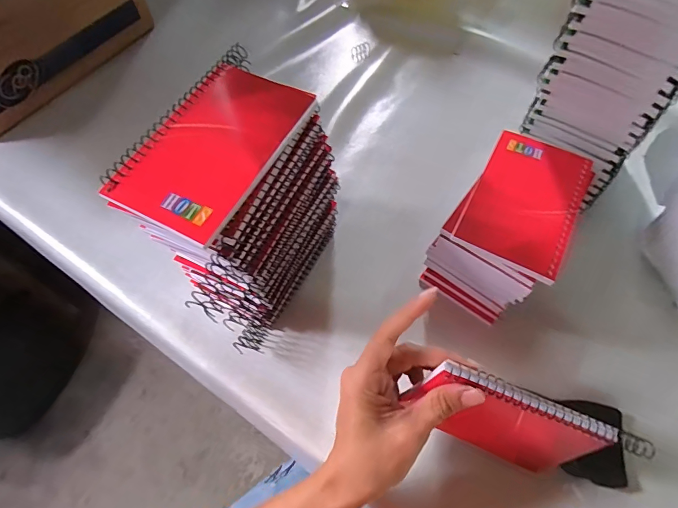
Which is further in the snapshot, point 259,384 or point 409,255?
point 409,255

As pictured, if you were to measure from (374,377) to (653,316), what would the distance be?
30.2 cm

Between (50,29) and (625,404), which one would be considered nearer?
(625,404)

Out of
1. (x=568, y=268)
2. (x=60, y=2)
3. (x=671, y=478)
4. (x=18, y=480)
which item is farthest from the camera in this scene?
(x=18, y=480)

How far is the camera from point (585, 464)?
12.83 inches

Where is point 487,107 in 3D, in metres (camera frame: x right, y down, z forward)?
(0.179, -0.176, 0.494)

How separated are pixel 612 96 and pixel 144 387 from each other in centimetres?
120.5

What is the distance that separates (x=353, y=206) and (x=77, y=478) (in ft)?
3.49

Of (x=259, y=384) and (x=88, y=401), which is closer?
(x=259, y=384)

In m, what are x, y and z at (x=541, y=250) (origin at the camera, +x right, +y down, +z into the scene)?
(0.155, -0.003, 0.315)

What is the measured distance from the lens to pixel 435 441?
0.34 m

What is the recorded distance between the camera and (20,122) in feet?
1.68

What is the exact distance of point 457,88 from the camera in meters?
0.52

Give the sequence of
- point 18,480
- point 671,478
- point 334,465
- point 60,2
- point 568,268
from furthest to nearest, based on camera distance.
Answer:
point 18,480, point 60,2, point 568,268, point 671,478, point 334,465

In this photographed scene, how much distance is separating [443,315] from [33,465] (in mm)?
1158

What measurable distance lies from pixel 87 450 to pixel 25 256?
526 mm

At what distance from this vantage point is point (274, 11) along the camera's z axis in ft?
2.05

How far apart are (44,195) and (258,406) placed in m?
0.36

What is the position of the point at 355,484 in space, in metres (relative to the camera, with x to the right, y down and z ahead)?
(0.011, 0.148, 0.264)

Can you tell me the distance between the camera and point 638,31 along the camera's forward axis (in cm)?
29.2

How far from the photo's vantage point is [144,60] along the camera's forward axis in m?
0.57

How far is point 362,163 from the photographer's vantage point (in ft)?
1.58

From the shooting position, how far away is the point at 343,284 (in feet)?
1.35
